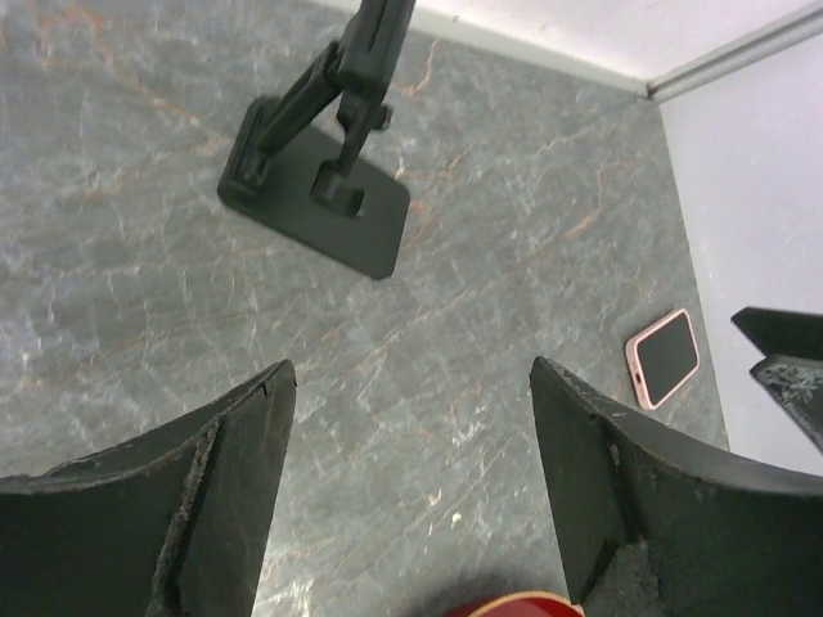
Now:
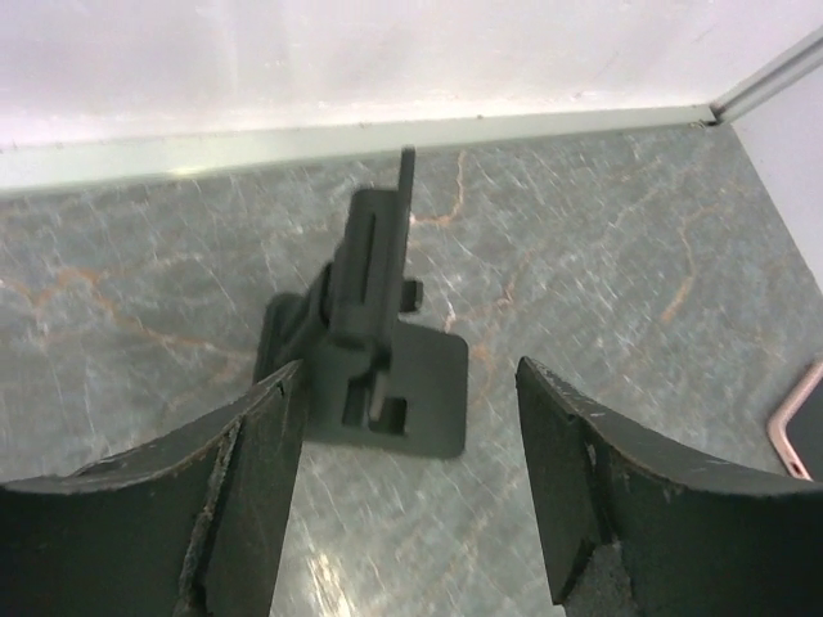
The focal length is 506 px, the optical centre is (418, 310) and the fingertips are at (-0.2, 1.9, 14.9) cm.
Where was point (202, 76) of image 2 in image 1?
out of view
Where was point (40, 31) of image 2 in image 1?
out of view
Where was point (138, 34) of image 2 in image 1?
out of view
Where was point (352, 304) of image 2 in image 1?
[361, 52]
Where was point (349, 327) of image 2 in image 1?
[355, 67]
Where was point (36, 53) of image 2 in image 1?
out of view
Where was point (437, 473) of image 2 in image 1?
[366, 288]
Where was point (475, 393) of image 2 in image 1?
[407, 238]
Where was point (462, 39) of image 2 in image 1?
out of view
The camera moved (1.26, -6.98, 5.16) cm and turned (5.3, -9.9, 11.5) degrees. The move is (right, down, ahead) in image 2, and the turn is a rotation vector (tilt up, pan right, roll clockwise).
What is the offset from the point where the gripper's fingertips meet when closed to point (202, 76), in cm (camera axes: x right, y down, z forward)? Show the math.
Match in image 1: out of view, so can't triangulate
Depth: about 24.3 cm
Right of the camera: about -10.5 cm
Down from the camera: about -11.4 cm
From the fingertips = (right, down, depth) - fingertips = (-10.5, -11.4, 24.3) - (-0.2, 1.9, 14.9) = (-10.3, -13.3, 9.4) cm
Would closing now pinch that exact spot? no
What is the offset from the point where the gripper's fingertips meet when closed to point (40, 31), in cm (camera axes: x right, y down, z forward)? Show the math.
Match in image 1: out of view, so can't triangulate
Depth: about 19.0 cm
Right of the camera: about -14.4 cm
Down from the camera: about -10.6 cm
From the fingertips = (right, down, depth) - fingertips = (-14.4, -10.6, 19.0) - (-0.2, 1.9, 14.9) = (-14.2, -12.5, 4.1) cm
Would closing now pinch that exact spot? no
